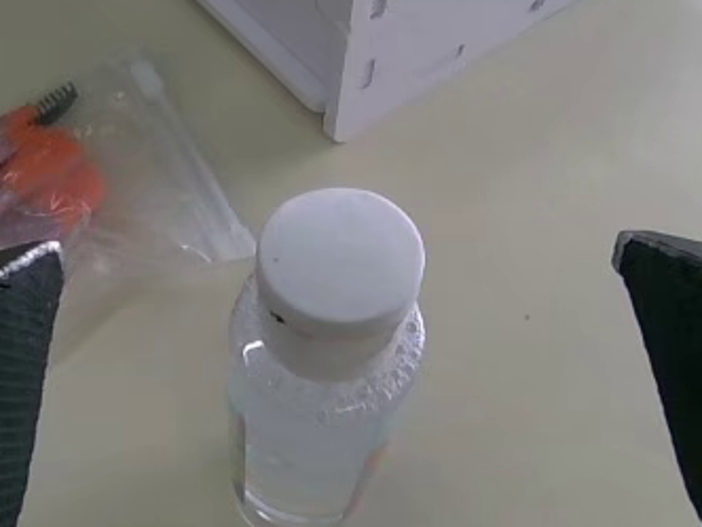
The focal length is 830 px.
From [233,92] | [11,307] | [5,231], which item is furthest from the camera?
[233,92]

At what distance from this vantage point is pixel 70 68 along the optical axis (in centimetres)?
25.6

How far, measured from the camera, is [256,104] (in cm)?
25.7

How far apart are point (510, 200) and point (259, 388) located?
0.445 ft

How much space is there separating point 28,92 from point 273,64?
78mm

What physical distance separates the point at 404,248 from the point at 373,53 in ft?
0.417

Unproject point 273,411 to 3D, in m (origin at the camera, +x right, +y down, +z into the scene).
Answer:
(-0.013, 0.024, 0.137)

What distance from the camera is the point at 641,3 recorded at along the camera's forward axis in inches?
11.94

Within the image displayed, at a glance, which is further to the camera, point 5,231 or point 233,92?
point 233,92

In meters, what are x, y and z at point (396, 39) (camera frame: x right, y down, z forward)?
(0.013, -0.063, 0.231)

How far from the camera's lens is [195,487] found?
0.193m

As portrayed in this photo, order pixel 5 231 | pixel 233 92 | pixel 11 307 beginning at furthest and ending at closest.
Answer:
pixel 233 92, pixel 5 231, pixel 11 307

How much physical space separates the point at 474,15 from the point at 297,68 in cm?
5.7

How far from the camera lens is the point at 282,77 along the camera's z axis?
254 millimetres

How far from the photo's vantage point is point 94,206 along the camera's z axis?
0.225m

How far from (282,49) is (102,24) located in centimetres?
6.7

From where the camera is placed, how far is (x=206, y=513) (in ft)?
0.626

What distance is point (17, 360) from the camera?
8.5cm

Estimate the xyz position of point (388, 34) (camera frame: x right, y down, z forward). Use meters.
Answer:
(0.010, -0.063, 0.226)

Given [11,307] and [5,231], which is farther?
[5,231]

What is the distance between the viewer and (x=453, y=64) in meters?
0.268

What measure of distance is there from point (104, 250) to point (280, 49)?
0.082 metres

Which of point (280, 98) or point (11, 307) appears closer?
point (11, 307)
